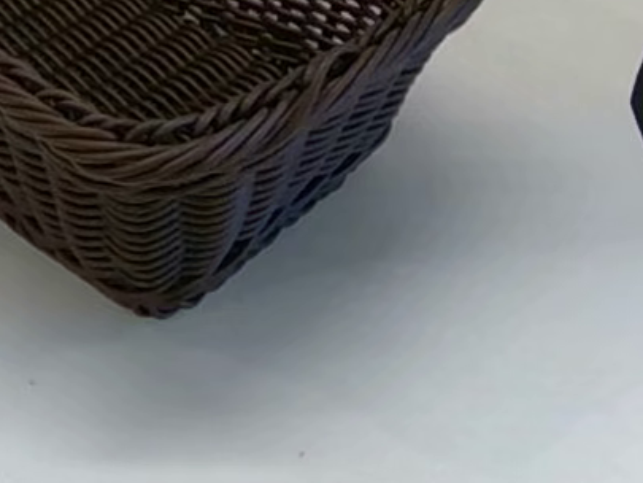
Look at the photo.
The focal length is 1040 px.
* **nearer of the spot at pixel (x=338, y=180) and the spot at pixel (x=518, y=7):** The spot at pixel (x=338, y=180).
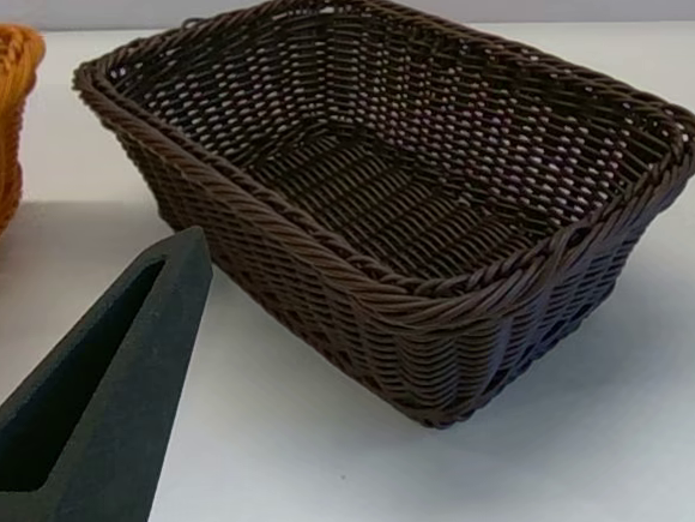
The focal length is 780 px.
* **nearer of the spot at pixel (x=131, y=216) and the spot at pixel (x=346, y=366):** The spot at pixel (x=346, y=366).
